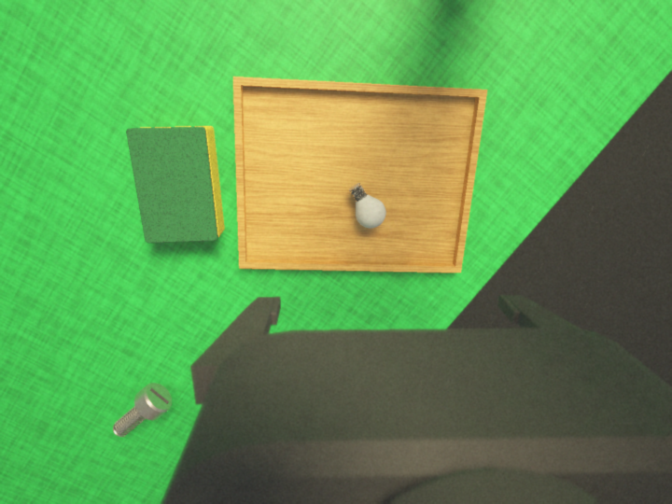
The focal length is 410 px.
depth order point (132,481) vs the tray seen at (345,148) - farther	point (132,481)
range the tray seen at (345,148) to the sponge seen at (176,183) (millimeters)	164
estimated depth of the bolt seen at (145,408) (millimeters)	449
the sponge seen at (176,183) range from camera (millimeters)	376
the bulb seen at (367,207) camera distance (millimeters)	401
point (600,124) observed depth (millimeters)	419
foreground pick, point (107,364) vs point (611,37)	point (611,37)
